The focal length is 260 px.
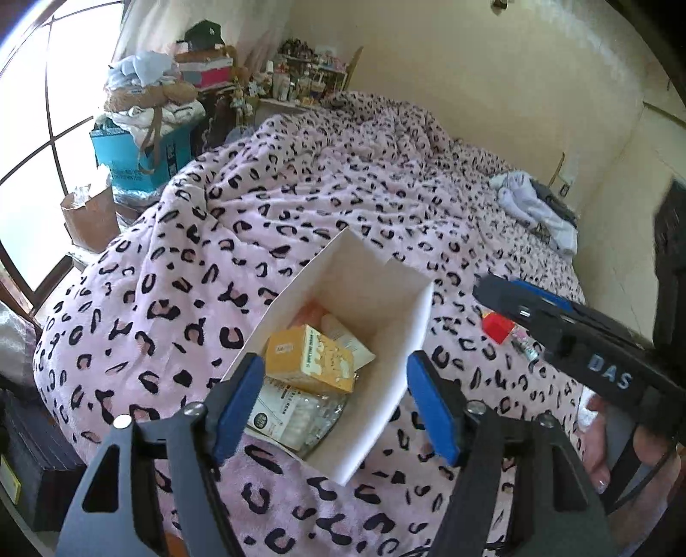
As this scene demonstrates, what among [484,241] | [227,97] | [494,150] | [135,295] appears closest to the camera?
[135,295]

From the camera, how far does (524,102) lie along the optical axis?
1079 mm

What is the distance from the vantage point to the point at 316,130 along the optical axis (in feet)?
2.694

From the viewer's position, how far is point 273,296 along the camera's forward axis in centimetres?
37.5

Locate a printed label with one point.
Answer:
(296,413)

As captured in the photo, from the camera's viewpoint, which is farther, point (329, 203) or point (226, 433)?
point (329, 203)

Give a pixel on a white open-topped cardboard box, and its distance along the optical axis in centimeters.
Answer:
[399, 295], 27.0 centimeters

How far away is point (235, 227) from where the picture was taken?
45.0 cm

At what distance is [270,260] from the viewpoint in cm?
41.0

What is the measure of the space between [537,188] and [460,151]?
418 mm

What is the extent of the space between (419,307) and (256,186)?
1.512 feet

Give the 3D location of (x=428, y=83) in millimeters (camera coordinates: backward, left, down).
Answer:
(-1254, -599, -1313)

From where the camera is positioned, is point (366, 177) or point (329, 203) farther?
point (366, 177)

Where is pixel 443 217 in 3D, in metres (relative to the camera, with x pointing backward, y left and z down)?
(-0.677, -0.299, -0.194)

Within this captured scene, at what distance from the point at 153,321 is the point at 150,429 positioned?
288 mm

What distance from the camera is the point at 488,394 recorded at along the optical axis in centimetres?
37.0

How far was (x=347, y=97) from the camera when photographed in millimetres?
1046

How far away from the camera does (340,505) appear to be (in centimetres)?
22.9

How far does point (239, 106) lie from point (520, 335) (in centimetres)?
152.9

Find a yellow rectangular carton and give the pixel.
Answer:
[310, 358]
